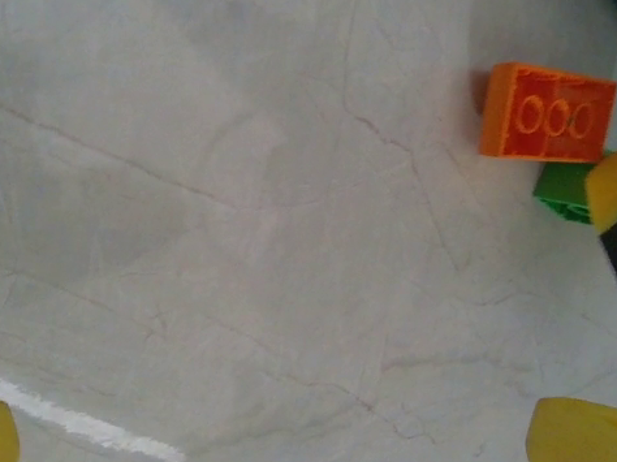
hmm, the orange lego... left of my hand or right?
right

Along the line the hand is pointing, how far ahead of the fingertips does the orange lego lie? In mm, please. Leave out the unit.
115

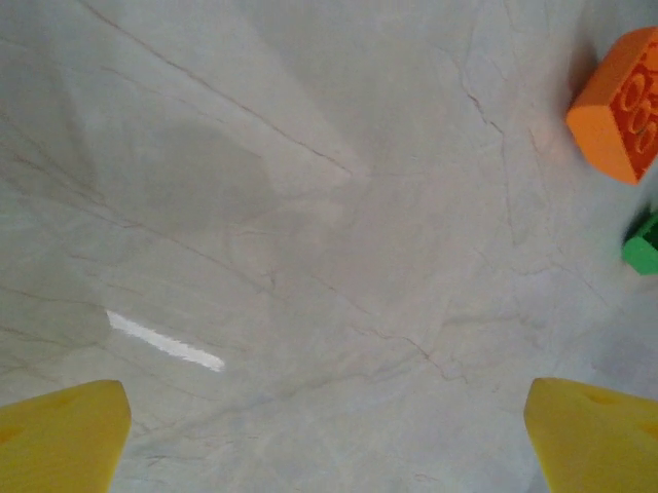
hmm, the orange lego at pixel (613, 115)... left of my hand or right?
right

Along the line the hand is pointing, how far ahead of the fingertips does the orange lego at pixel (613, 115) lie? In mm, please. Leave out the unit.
84

